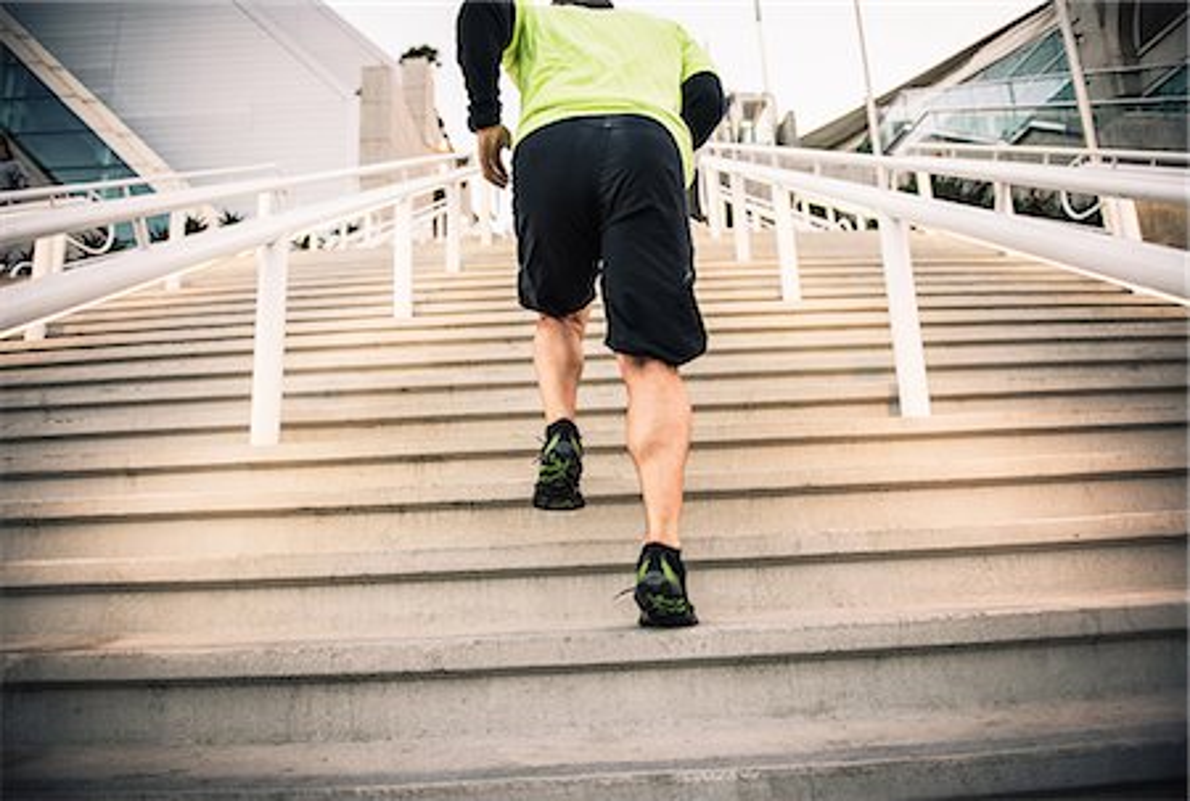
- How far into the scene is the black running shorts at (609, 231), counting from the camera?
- About 65.9 in.
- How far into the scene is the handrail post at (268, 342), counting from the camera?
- About 91.6 in.
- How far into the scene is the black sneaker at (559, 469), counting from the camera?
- About 71.5 in.
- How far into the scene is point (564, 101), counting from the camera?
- About 68.3 in.
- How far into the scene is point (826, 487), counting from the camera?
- About 77.9 in.
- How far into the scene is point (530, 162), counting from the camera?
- About 68.8 in.
